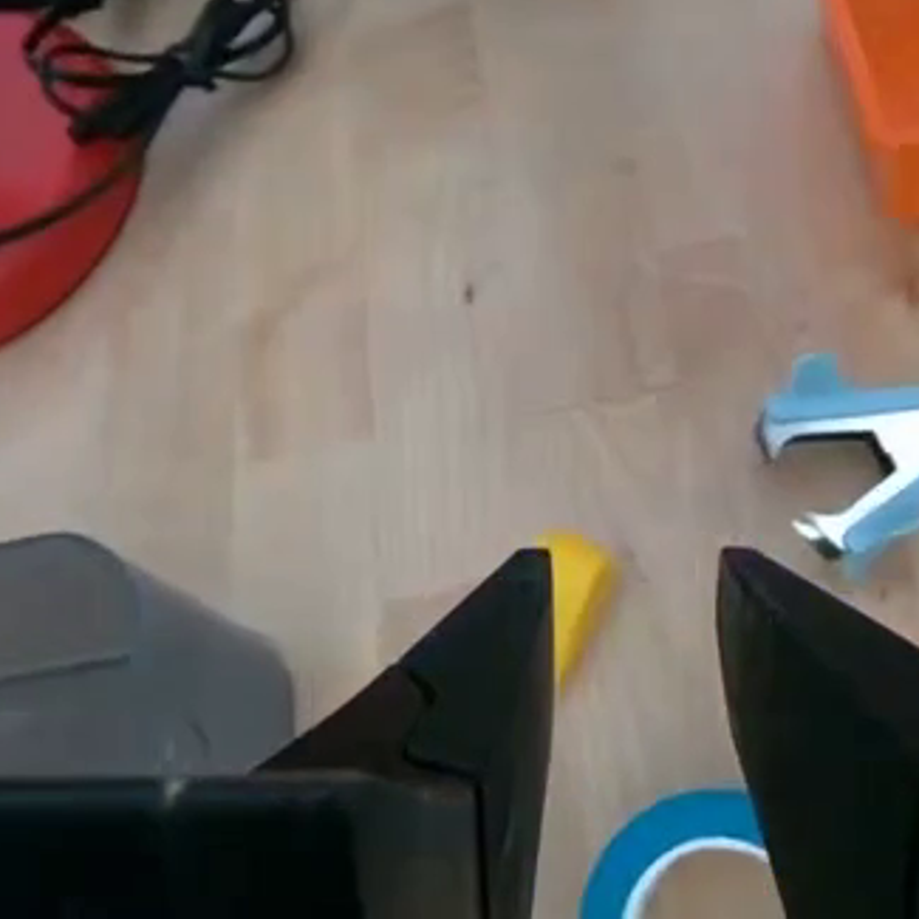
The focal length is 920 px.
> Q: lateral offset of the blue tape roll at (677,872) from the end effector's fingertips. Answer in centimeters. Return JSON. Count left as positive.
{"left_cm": -2.0}
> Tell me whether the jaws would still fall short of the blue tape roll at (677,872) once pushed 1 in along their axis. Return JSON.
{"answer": true}
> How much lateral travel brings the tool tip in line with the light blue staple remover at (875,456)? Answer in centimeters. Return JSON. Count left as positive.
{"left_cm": -7.5}
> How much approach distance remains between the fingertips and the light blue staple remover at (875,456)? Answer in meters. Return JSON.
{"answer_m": 0.124}
